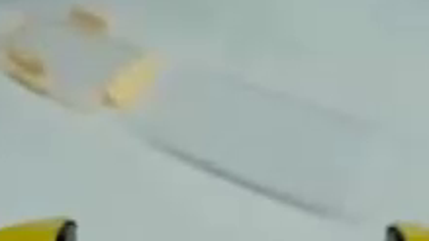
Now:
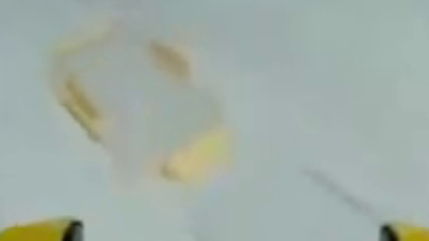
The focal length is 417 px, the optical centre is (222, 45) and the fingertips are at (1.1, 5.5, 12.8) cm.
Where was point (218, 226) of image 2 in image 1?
[164, 131]
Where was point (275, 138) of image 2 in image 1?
[193, 61]
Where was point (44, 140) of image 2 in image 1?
out of view
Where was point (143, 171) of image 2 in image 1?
[88, 106]
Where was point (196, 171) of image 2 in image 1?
[132, 95]
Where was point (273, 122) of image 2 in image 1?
[188, 51]
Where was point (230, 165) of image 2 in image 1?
[159, 86]
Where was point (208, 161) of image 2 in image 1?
[141, 87]
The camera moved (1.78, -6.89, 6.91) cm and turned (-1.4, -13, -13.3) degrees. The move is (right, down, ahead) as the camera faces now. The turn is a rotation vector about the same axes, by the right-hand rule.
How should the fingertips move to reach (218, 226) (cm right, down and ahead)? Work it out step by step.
In image 1: (164, 131)
Lens distortion: too large to triangulate
Depth by eye ≈ 27.4 cm
Right of the camera ≈ -0.3 cm
Down from the camera ≈ 12.7 cm
Offset = (right, down, depth) - fingertips = (-0.3, 12.7, 27.4) - (1.1, 5.5, 12.8) = (-1.4, 7.2, 14.6) cm
Between the fingers? no
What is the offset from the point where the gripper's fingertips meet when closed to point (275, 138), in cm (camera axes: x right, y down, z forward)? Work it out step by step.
In image 1: (193, 61)
Lens distortion: small
Without the rotation = (193, 61) rotated by (1.4, 13, 13.3) degrees = (286, 55)
Parallax in y = 55 - 138 = -83 px
Pixels from centre = 55 - 45 = 10 px
Depth = (focal length * move down - pixels from centre * move ahead) / parallax = (417 * (-6.89) - 10 * 6.91) / (-83) = (-2873.13 - 69.1) / (-83) = -2942.23 / (-83) = 35.4 cm
Right of the camera = (x - centre x) * depth / focal length = (275 - 222) * 35.4 / 417 = 4.5 cm
Down from the camera = (y - centre y) * depth / focal length = (138 - 45) * 35.4 / 417 = 7.9 cm
Offset = (right, down, depth) - fingertips = (4.5, 7.9, 35.4) - (1.1, 5.5, 12.8) = (3.4, 2.4, 22.6) cm
Between the fingers? no
